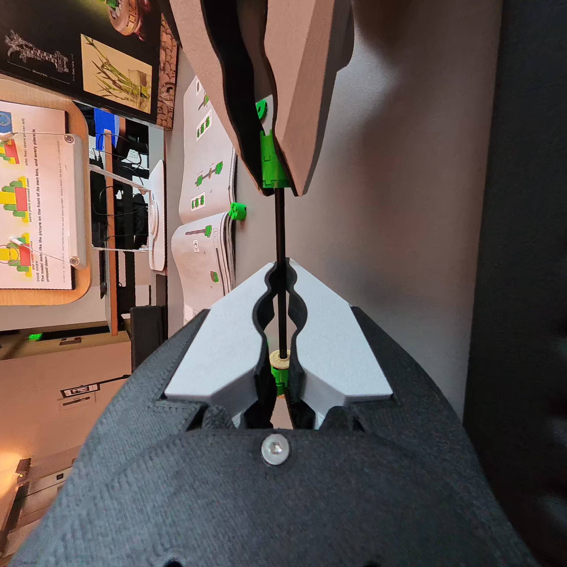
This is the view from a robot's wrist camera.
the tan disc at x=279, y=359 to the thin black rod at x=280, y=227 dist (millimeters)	74
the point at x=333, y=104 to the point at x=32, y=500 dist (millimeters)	8190
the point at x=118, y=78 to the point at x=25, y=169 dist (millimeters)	202
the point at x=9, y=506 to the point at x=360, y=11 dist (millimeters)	7987
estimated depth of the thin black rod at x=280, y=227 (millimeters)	121
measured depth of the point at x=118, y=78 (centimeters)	35.5
